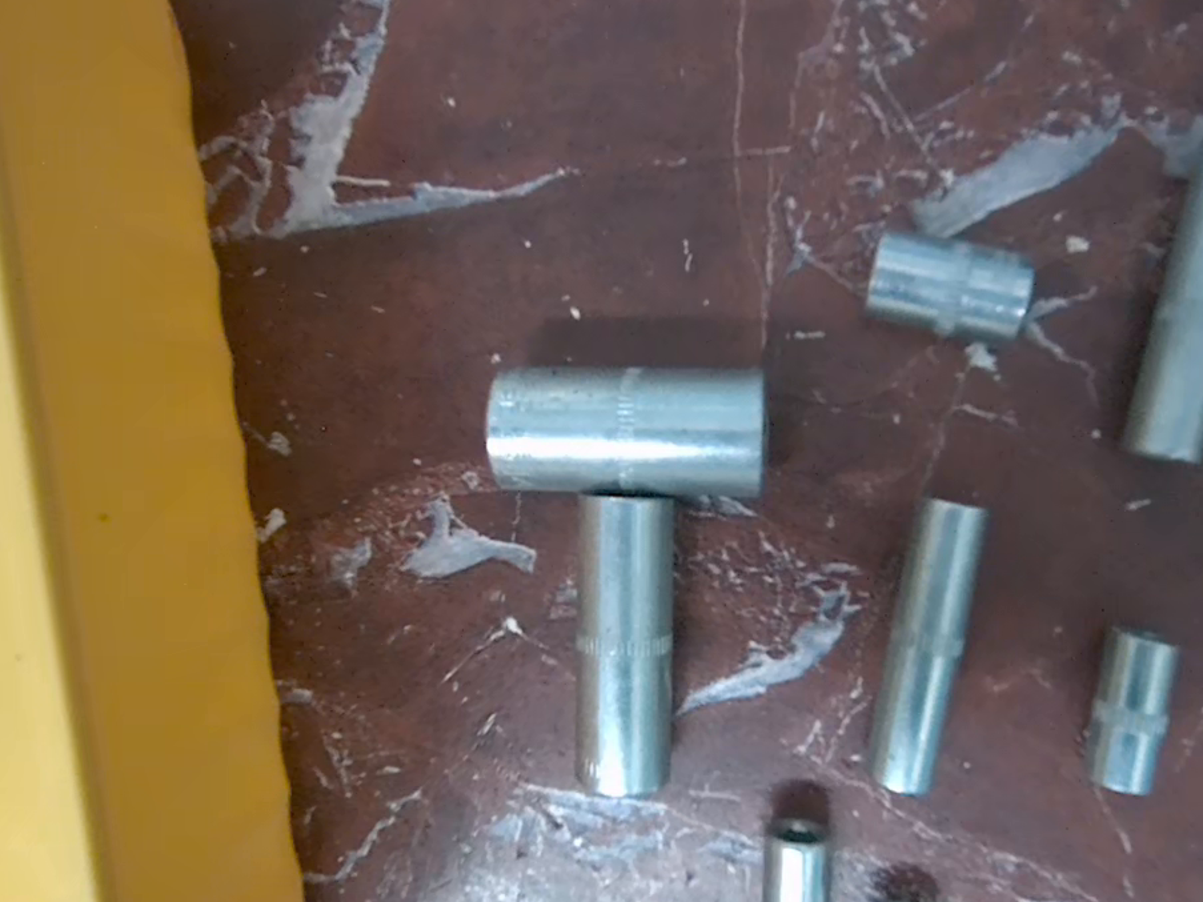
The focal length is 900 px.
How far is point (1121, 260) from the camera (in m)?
0.15
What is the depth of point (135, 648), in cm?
13.1
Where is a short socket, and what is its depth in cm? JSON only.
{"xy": [1134, 701], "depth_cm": 14.5}
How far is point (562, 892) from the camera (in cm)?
17.5
